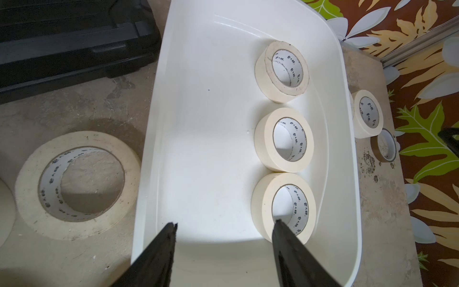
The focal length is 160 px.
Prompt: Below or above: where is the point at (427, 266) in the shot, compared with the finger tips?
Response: below

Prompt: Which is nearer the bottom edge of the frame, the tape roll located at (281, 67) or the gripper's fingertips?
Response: the gripper's fingertips

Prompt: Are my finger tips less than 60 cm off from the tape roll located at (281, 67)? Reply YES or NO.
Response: YES

